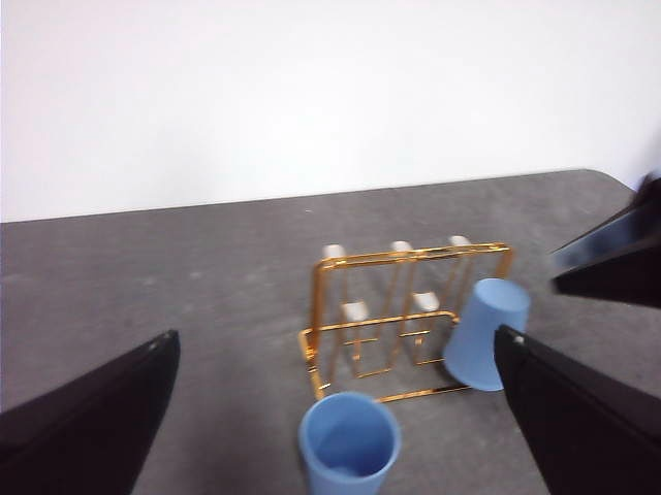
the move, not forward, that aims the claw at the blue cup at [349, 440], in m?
0.011 metres right, 0.258 metres down.
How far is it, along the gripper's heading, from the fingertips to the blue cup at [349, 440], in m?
0.241 metres.
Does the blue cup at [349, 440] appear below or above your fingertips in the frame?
Below.
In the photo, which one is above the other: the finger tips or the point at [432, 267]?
The point at [432, 267].
